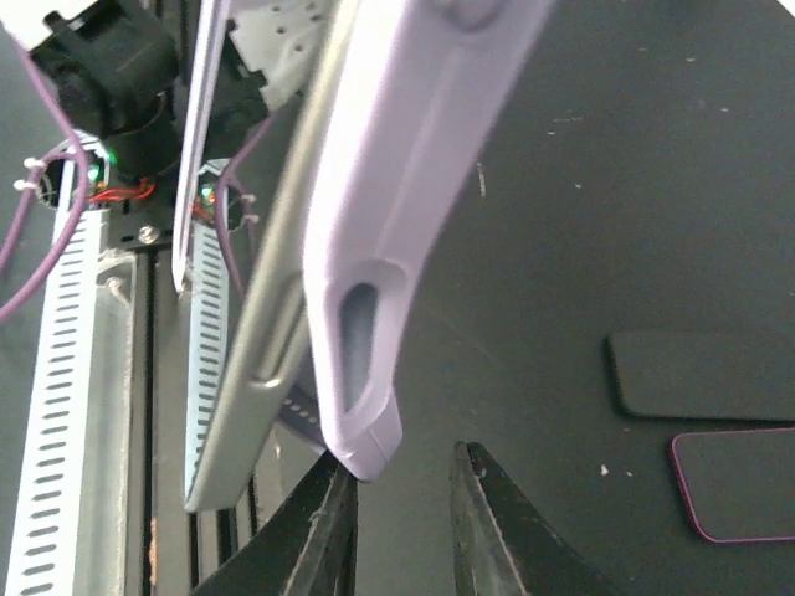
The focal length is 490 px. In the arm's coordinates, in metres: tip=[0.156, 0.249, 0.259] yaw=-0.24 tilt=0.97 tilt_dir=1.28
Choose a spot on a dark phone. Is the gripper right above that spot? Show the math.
Dark phone: pixel (735, 474)
Spot straight below the gripper: (379, 540)
Offset right in the picture ≈ 0.247 m
Offset up in the picture ≈ 0.041 m
Picture right, in the arm's axes = (cos(yaw), sin(yaw)) = (cos(-0.24), sin(-0.24)) = (0.971, -0.238)
Picture up, in the arm's axes = (-sin(yaw), cos(yaw)) = (0.238, 0.971)
Move = offset right × picture right + offset up × picture up = 0.247 × (0.971, -0.238) + 0.041 × (0.238, 0.971) = (0.250, -0.019) m
New position = tip + move = (0.156, 0.249) + (0.250, -0.019) = (0.406, 0.230) m
Length of the move = √(0.250² + (-0.019)²) = 0.251 m
Lined up (within 0.02 m)? 0.251 ≥ 0.02, so no
